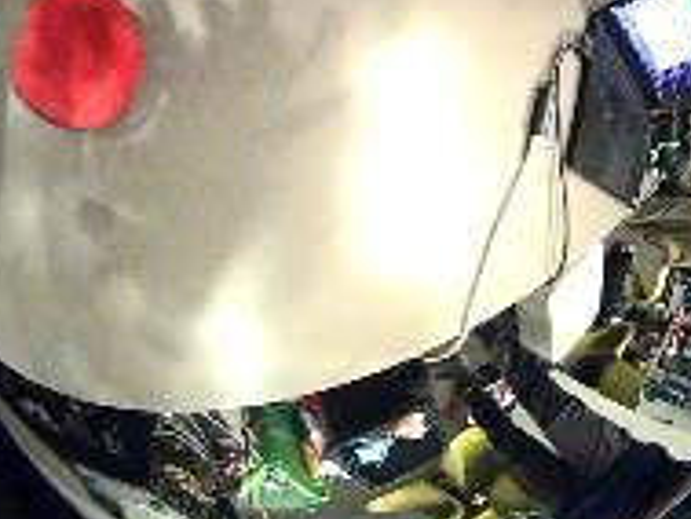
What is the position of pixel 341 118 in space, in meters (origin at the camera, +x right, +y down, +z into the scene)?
(-0.006, -0.093, 0.171)

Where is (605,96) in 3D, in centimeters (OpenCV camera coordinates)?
(36.4, -19.6, 22.6)

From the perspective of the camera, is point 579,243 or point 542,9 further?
point 579,243

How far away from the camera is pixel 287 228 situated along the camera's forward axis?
19.5 cm

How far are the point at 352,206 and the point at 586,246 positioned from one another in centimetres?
41.5

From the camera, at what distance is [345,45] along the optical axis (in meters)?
0.149

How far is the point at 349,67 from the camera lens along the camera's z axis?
0.156 meters

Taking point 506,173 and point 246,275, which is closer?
point 246,275

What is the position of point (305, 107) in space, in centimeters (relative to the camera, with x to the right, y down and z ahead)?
(-3.0, -9.5, 16.2)

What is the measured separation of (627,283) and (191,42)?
3304mm

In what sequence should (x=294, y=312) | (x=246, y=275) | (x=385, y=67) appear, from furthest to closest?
(x=294, y=312) → (x=246, y=275) → (x=385, y=67)

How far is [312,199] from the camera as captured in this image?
0.191 m

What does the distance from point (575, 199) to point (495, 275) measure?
17.9cm

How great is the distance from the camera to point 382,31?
5.84 inches

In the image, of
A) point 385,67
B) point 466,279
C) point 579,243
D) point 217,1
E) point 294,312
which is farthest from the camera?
point 579,243

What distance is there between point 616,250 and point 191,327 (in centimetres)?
280.9

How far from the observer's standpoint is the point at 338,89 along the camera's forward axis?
162 millimetres

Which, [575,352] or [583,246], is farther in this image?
[575,352]

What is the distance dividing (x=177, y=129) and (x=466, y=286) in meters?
0.279

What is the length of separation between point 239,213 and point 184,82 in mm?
89

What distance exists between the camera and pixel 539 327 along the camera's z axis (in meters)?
1.177

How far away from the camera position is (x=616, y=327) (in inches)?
69.60

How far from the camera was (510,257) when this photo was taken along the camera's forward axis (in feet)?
0.932
